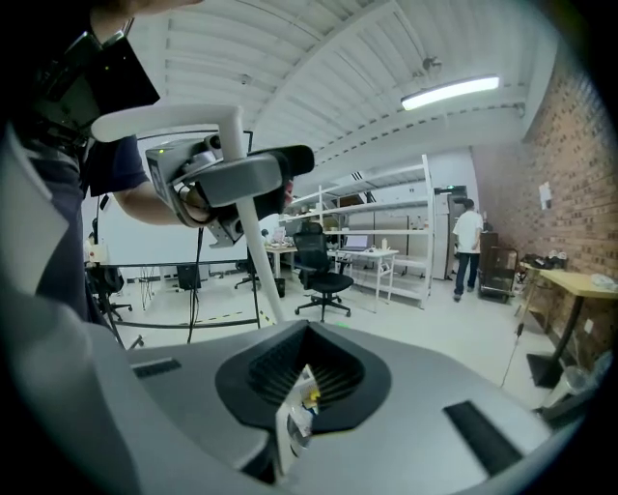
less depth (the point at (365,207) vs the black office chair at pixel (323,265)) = black office chair at pixel (323,265)
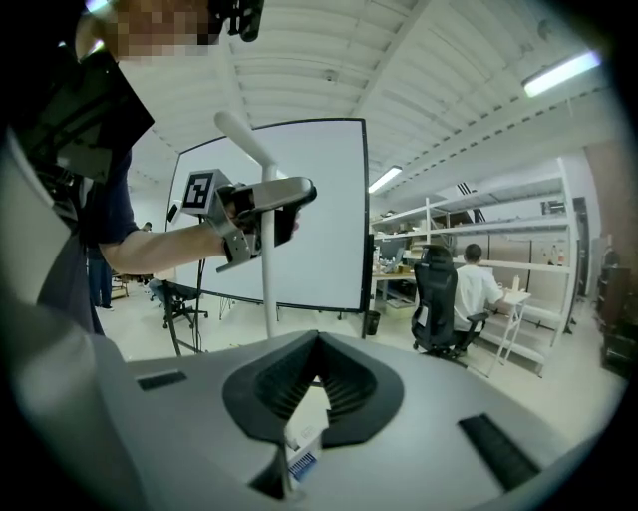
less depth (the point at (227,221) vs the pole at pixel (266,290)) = point at (227,221)
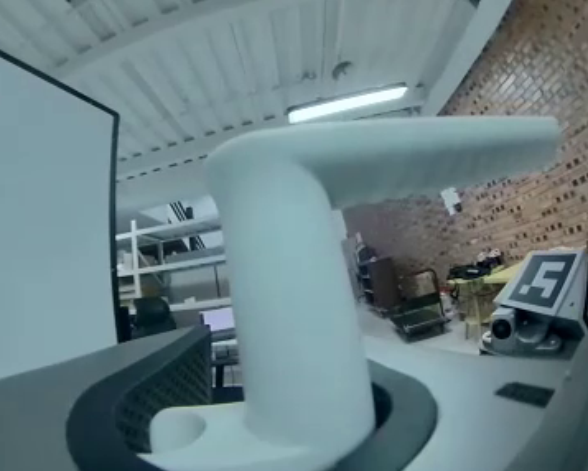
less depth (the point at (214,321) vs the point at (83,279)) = point at (83,279)
